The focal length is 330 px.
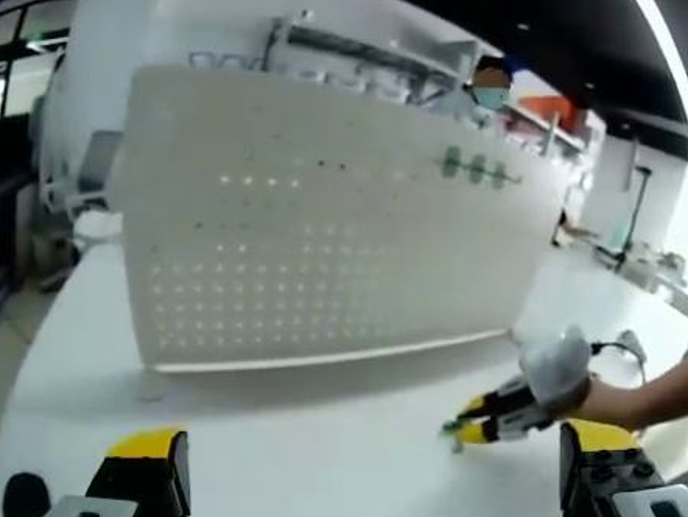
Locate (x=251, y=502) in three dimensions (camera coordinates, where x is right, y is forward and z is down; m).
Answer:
(-0.096, 0.250, 0.234)

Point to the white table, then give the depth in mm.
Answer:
(319, 503), 263 mm

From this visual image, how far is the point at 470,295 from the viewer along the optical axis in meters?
0.549

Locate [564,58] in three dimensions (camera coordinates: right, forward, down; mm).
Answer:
(2360, 2557, -2281)

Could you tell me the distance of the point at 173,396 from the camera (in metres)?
0.352

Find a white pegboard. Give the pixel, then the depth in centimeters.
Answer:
[335, 231], 40.1 centimeters

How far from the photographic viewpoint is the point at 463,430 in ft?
1.143

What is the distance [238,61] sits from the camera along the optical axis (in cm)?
225.8

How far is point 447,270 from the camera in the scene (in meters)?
0.500

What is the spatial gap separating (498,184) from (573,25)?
310.2 cm

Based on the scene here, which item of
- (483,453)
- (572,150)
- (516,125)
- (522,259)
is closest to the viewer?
(483,453)

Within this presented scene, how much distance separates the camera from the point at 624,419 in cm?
21.2

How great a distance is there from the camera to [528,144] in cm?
316.6

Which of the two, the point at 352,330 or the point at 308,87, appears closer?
the point at 308,87

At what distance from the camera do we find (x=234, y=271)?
1.227ft

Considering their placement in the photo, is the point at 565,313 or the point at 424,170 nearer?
the point at 424,170

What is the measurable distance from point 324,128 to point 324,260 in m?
0.161

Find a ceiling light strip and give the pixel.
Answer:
(646,5)

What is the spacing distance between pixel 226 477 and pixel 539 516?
1.166 feet

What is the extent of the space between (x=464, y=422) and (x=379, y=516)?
177 mm
